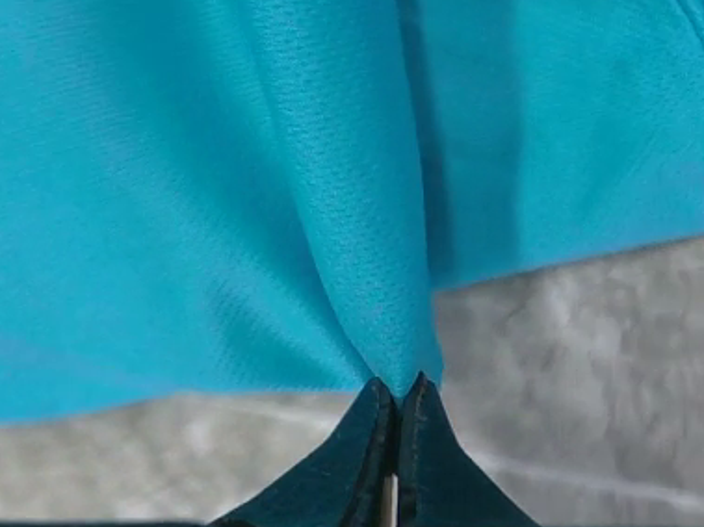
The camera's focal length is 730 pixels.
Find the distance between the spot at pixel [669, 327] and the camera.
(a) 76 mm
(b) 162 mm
(b)

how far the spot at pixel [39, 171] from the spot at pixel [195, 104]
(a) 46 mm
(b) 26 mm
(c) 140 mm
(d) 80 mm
(a)

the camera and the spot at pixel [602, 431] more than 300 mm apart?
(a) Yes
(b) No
(b)

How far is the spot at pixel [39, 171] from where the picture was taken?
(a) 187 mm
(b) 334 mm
(a)

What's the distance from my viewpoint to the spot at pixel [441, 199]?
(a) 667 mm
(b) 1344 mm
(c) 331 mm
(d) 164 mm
(d)

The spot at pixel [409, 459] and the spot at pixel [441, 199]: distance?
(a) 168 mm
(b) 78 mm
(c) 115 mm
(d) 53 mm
(b)

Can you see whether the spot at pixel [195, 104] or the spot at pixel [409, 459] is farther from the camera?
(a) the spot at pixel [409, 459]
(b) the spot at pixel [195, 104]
(b)

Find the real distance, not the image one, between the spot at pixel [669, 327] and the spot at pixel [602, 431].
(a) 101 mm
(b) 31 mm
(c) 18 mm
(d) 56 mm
(b)

